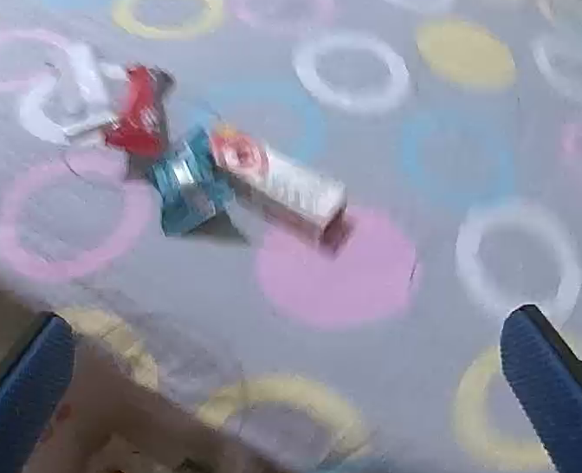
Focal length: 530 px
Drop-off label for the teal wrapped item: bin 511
Input: How far does the camera sit from the long carton at pixel <293, 188>? Tell me briefly.
Output: Looks like 34.4 cm.
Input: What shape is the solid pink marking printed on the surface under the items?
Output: A round dot
Input: Let me know the depth of the red wrapper at pixel <141, 114>. Tell me briefly.
Output: Depth: 34.7 cm.
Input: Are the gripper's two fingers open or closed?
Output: The gripper is open, with its fingers wide apart.
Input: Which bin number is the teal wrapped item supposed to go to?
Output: The teal wrapped item should go to bin 511.
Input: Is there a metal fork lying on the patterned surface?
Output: No, there is no fork on the surface.
